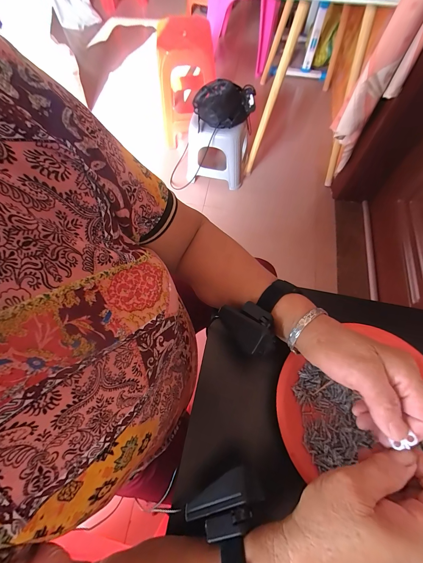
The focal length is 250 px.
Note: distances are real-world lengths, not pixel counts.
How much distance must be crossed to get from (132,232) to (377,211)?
1.456 m

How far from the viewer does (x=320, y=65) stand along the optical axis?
6.126 feet

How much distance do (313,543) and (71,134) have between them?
33.7 centimetres

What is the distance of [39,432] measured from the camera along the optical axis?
0.554 ft

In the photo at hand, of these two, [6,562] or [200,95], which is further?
[200,95]

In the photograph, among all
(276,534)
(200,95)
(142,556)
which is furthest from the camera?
(200,95)

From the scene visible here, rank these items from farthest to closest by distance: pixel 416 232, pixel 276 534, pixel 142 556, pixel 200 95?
pixel 200 95 > pixel 416 232 > pixel 142 556 > pixel 276 534

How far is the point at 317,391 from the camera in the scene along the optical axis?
11.88 inches

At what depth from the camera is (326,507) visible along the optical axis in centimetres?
18.1

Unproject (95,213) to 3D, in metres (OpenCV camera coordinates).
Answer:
(-0.093, -0.055, 0.201)

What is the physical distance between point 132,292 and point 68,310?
0.056 meters

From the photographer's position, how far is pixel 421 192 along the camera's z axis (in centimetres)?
97.6

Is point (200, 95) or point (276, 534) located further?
point (200, 95)

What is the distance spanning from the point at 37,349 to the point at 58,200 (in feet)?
0.344

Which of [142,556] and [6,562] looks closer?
[6,562]

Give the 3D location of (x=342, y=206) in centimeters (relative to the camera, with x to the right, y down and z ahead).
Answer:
(75.1, -43.2, 144.2)

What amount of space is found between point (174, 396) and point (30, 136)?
1.025ft

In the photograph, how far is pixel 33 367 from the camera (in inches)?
6.37

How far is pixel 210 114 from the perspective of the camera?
1.100 metres

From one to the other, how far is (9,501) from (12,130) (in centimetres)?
23.3

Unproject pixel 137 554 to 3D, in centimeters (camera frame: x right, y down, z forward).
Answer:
(-6.8, 25.1, 23.0)

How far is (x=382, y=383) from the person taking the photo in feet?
0.630

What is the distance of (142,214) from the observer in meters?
0.255
